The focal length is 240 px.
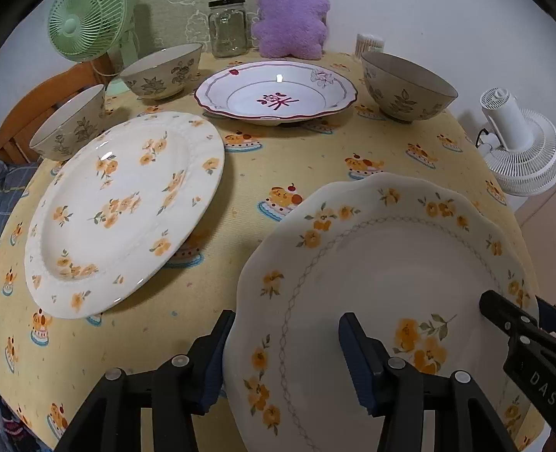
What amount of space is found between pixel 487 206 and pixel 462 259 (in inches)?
4.51

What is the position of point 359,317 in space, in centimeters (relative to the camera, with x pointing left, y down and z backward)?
(-4.5, 5.0, -11.8)

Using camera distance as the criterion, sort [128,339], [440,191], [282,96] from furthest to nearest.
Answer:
[282,96], [440,191], [128,339]

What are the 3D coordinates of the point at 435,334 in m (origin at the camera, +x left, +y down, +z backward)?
(-0.097, 0.064, -0.110)

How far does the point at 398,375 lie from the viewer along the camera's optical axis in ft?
0.193

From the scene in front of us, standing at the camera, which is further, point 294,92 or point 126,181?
point 294,92

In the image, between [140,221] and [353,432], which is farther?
[140,221]

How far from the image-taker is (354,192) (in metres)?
0.135

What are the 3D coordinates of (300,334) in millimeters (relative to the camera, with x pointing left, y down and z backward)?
(-11, 53, -107)

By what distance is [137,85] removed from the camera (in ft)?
0.745

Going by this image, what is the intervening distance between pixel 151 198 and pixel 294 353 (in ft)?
0.495

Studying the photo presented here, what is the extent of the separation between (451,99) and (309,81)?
0.174 m

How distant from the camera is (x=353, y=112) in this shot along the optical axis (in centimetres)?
24.9

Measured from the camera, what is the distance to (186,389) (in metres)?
0.060

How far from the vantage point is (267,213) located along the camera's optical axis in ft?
0.541

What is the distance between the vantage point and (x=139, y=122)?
194 millimetres

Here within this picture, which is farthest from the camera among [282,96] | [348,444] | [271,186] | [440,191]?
[282,96]

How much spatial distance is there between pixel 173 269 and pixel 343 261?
106 mm

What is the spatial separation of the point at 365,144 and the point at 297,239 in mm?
148

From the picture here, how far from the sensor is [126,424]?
1.58 inches

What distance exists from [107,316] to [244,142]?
7.24 inches

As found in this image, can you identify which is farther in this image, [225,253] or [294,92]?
[294,92]

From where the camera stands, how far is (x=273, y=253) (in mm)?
113
